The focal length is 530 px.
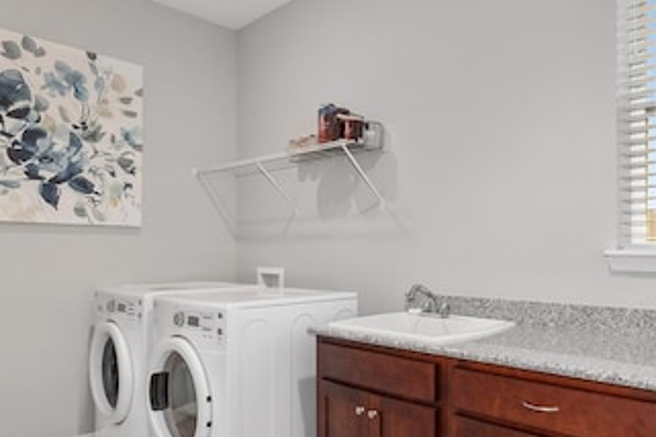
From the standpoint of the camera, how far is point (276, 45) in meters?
3.55

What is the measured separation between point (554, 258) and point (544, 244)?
7 cm

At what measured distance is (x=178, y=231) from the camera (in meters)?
3.59

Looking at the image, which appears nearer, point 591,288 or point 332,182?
point 591,288

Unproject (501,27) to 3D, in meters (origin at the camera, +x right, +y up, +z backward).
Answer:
(0.75, 0.81, -2.22)

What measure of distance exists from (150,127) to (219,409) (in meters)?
2.02

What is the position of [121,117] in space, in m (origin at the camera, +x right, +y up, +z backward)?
(-1.15, 0.57, -3.39)

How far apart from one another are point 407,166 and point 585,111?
92 centimetres

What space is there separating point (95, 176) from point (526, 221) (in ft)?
7.97

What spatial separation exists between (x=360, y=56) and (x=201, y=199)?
1474 mm

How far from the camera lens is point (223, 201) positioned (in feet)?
12.5

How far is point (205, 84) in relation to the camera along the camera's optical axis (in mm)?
3775

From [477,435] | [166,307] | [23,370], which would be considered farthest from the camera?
[23,370]

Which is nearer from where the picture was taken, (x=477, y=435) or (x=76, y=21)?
(x=477, y=435)

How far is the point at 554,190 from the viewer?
1.98 metres

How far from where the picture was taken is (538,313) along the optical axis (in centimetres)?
198

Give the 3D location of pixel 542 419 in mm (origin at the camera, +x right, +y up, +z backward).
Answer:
(600, -561, -1357)

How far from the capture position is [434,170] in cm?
247

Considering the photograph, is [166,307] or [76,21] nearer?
[166,307]

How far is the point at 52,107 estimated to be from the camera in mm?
3165

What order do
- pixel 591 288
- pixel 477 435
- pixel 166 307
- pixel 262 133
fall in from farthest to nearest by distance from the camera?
pixel 262 133 > pixel 166 307 > pixel 591 288 > pixel 477 435

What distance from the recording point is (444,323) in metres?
2.22

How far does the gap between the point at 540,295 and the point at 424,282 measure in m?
0.62
